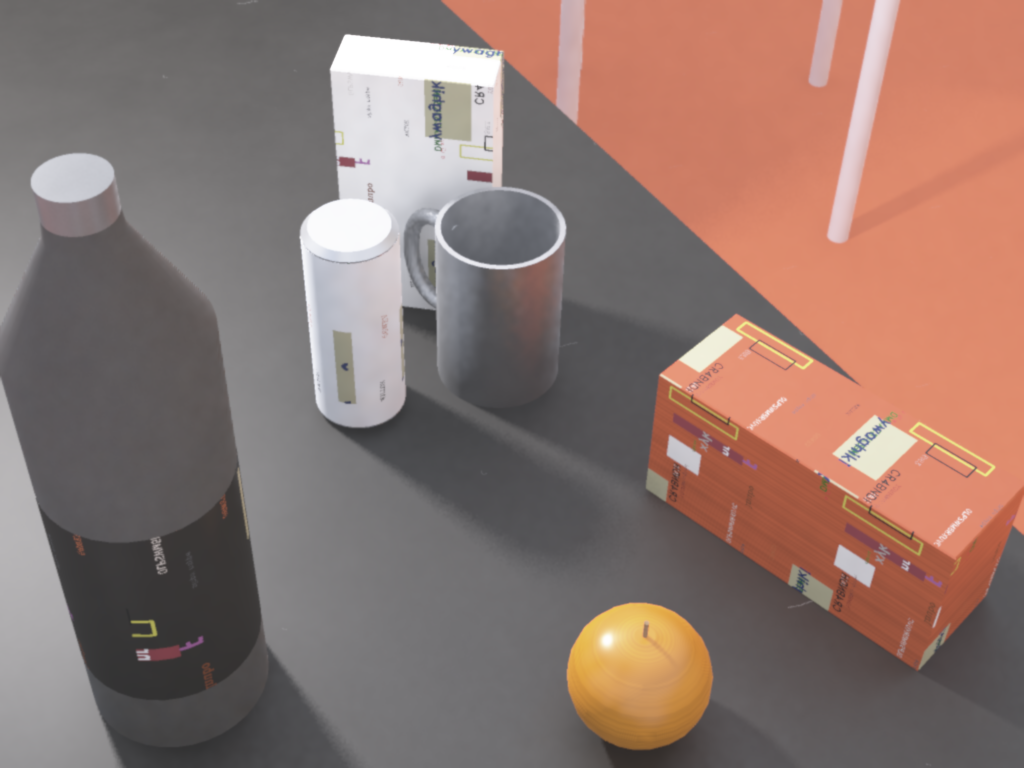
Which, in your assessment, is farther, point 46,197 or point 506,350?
point 506,350

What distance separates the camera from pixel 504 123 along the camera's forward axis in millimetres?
1140

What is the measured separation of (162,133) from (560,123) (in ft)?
0.94

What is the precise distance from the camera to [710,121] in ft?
7.64

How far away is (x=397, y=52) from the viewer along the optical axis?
2.918 feet

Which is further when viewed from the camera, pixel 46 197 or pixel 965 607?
pixel 965 607

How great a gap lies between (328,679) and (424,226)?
293 mm

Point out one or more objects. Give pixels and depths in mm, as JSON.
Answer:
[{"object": "bottle", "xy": [134, 465], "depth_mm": 621}, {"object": "can", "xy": [355, 311], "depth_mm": 847}]

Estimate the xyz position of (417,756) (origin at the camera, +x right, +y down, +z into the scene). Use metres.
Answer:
(-0.046, 0.181, 0.759)

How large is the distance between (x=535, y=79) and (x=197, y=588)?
71.26 inches

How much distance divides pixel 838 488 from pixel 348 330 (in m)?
0.28

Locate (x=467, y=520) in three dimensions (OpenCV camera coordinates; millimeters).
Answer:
(-25, 76, 867)

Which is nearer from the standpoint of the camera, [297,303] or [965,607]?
[965,607]

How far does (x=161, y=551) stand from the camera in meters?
0.66

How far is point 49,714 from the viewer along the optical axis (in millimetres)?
772

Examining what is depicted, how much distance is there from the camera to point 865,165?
88.90 inches

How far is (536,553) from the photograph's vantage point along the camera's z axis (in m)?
0.85

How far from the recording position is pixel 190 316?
61.6cm
